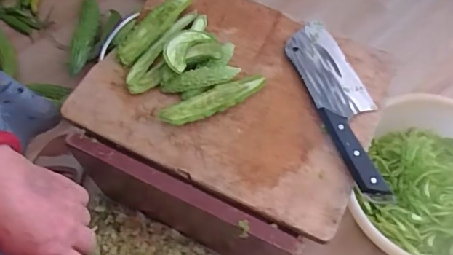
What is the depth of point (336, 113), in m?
0.642
